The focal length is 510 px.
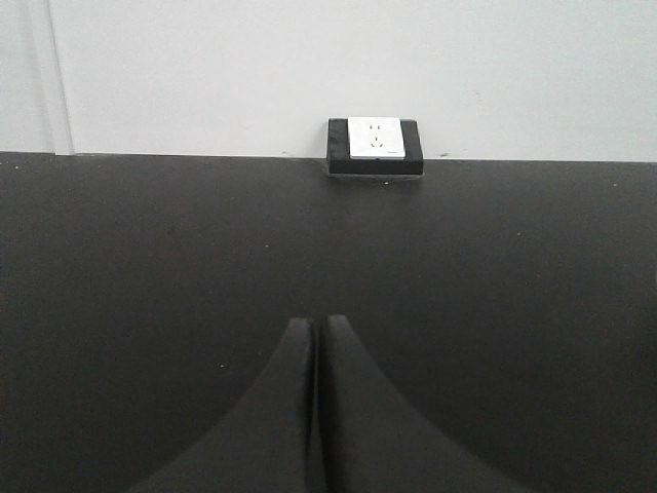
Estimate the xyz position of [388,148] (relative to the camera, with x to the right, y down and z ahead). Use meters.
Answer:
(0.111, -0.117, 0.778)

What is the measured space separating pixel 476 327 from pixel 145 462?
10.50 inches

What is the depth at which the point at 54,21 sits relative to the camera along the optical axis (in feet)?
2.469

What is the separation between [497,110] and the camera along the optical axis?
833 millimetres

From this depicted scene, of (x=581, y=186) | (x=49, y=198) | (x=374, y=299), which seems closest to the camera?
(x=374, y=299)

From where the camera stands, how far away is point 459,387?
0.350 metres

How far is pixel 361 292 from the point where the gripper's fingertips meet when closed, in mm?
345

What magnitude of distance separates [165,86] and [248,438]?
0.804 meters

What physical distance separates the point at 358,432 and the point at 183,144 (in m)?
0.817

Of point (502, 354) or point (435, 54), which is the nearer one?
point (502, 354)

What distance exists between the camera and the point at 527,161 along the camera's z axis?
860 mm

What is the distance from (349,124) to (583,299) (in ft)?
1.483

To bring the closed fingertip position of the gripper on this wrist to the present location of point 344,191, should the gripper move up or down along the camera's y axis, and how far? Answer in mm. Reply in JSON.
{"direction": "up", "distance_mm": 75}

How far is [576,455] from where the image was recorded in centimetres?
30.0

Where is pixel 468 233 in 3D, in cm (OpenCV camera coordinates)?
(17.6, 1.1, 58.4)

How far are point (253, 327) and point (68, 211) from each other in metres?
0.336

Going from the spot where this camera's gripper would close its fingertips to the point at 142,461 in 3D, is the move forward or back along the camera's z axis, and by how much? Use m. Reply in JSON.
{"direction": "forward", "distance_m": 0.167}

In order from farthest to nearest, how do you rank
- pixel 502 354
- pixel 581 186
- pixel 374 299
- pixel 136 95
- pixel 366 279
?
pixel 136 95 → pixel 581 186 → pixel 366 279 → pixel 374 299 → pixel 502 354

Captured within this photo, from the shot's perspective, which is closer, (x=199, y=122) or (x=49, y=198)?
(x=49, y=198)

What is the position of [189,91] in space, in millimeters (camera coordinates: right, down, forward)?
(-201, -210, 804)

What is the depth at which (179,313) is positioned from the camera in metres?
0.422

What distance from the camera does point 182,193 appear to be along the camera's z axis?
0.678 metres

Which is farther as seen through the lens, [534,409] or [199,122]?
[199,122]

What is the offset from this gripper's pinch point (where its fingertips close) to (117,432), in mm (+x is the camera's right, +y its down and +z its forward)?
(-119, 95, 185)

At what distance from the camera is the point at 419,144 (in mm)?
793

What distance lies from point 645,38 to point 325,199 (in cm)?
57.4

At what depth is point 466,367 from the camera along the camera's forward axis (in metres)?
0.370
